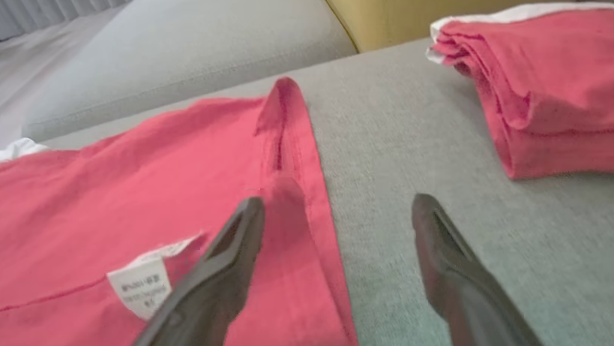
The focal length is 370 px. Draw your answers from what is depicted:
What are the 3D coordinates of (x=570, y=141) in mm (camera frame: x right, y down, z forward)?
(127, -15, 168)

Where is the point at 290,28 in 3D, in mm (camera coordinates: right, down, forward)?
(-26, -230, 597)

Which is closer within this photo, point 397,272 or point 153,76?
point 397,272

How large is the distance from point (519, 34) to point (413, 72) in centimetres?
11.5

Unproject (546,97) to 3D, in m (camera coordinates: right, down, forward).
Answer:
(0.107, -0.034, 0.158)

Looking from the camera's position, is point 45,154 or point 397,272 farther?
point 45,154

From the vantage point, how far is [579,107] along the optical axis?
0.159m

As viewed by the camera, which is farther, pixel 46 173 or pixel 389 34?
pixel 389 34

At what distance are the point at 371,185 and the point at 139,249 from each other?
135 mm

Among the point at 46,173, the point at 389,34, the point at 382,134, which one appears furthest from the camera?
the point at 389,34

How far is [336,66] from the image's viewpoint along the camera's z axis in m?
0.367

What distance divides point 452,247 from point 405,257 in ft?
0.292

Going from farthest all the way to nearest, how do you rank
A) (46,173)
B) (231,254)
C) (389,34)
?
(389,34) > (46,173) > (231,254)

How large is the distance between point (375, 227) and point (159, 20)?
0.717 metres

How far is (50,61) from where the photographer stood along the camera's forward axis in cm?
238.6

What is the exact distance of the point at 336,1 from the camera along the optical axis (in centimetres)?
70.5

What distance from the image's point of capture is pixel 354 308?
0.522 feet

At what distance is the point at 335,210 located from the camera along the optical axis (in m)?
0.203

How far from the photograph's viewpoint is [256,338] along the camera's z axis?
138 mm

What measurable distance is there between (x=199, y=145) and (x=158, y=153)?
3.1 centimetres

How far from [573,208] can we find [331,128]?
0.155m

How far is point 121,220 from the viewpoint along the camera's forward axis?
0.237 m

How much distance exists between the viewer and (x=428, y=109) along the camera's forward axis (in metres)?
0.258
